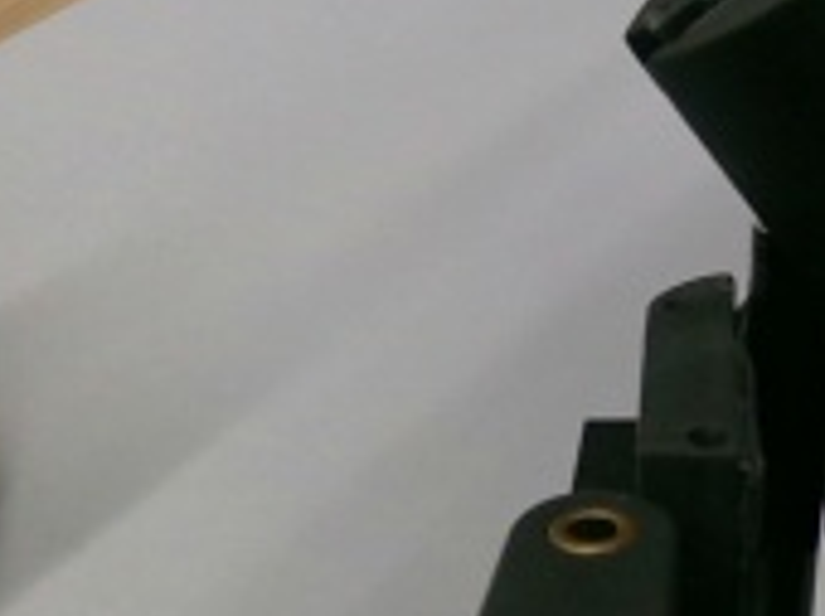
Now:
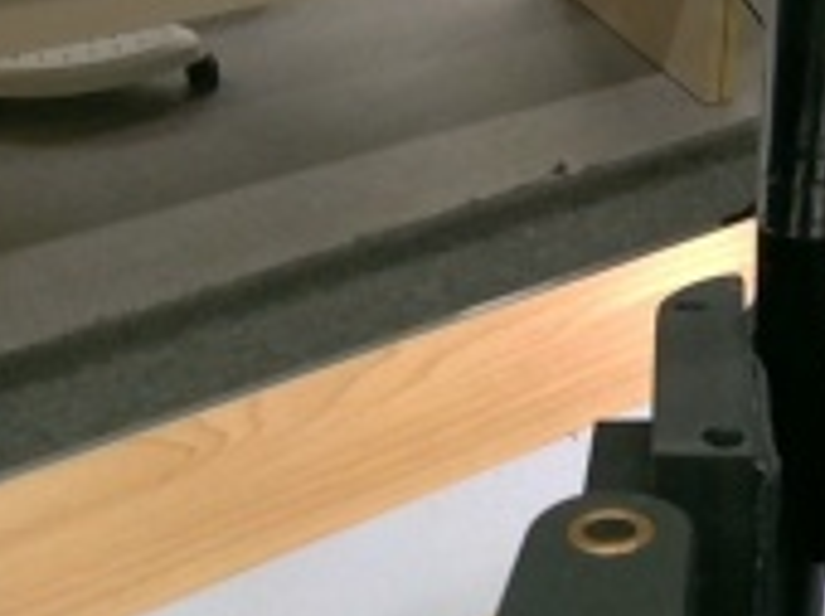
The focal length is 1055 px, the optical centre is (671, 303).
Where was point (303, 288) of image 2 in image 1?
hidden
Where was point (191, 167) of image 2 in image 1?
out of view
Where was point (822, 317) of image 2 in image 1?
on the gripper
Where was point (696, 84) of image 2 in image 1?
out of view
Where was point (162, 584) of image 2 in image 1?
out of view
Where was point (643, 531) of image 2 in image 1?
on the gripper
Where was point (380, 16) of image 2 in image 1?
out of view
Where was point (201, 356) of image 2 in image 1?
out of view
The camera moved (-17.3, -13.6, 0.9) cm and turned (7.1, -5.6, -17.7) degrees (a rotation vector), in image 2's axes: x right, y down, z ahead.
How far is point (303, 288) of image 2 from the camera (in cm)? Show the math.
In image 1: hidden, so can't triangulate
Estimated depth ~ 136.6 cm
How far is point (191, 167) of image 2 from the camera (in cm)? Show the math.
In image 1: out of view, so can't triangulate
Estimated depth ~ 156.2 cm
